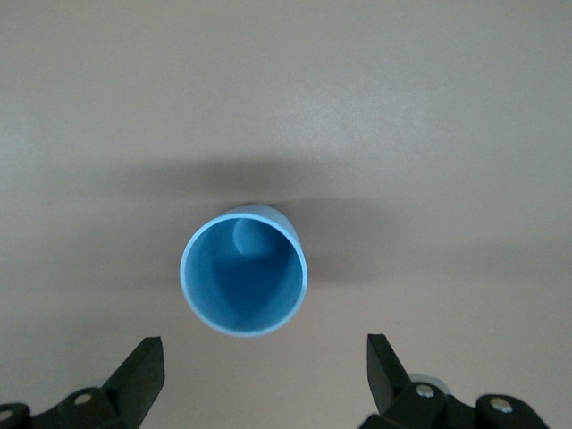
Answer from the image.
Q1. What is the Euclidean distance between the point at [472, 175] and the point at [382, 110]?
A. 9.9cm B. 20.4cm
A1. A

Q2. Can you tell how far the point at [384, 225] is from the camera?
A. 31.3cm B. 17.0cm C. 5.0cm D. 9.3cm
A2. A

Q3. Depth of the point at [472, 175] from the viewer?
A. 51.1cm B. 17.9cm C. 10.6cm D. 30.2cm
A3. D

